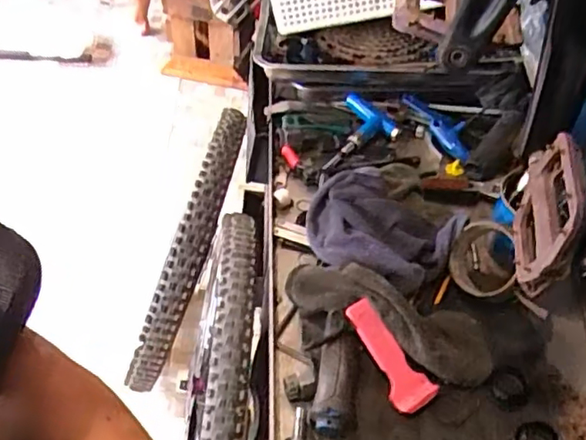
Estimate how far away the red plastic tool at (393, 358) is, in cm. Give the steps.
Edges: (346, 309), (426, 405)
True size parallel to the image plane ≈ 12.8 cm
Size in the image = sqrt((426 - 346)^2 + (405 - 309)^2) = 125 px
Focal length ≈ 600 px
Distance from the camera = focal length * true size / size in the image = 600 * 12.8 / 125 = 61.4 cm
